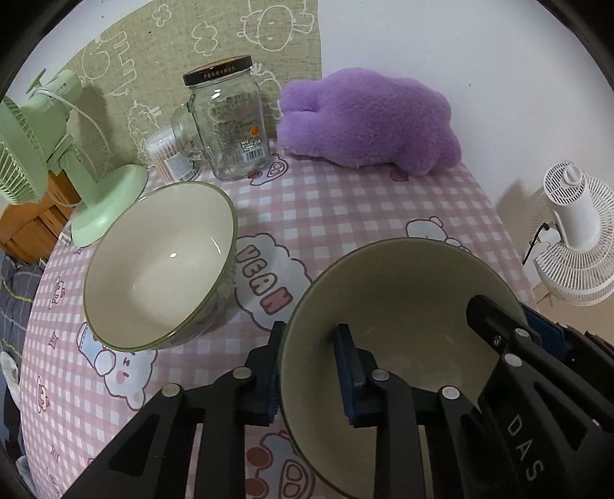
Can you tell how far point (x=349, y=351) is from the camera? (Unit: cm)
9.4 centimetres.

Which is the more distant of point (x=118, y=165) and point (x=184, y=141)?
Point (x=118, y=165).

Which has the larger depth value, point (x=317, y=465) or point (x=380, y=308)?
Point (x=380, y=308).

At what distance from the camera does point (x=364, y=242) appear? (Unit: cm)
20.0 centimetres.

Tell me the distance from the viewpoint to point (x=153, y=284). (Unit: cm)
16.7 centimetres.

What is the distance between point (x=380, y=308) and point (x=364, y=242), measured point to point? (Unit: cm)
8.3 centimetres.

